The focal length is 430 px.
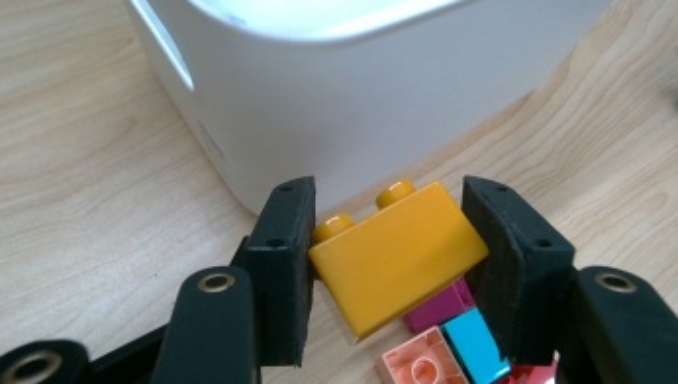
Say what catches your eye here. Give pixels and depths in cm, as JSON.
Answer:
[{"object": "yellow toy brick", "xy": [398, 255], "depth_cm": 8.9}]

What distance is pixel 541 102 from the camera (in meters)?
0.311

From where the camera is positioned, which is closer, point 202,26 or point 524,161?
point 202,26

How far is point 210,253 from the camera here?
0.229 m

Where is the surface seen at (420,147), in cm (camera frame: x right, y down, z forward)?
(4.7, -2.5, 24.4)

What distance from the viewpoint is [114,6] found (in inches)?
11.65

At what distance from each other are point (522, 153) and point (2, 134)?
0.319m

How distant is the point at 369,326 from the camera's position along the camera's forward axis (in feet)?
0.273

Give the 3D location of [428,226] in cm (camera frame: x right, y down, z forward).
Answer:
(1.9, 0.7, 9.2)

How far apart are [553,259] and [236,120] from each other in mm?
111

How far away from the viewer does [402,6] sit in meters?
0.329

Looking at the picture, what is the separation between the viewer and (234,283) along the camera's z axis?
7.0 centimetres

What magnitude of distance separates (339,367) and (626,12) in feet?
1.297

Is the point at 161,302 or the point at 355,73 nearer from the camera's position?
the point at 355,73

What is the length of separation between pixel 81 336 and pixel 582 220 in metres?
0.292

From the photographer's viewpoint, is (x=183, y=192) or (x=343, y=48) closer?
(x=343, y=48)

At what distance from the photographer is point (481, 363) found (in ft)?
0.631

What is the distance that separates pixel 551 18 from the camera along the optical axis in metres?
0.183
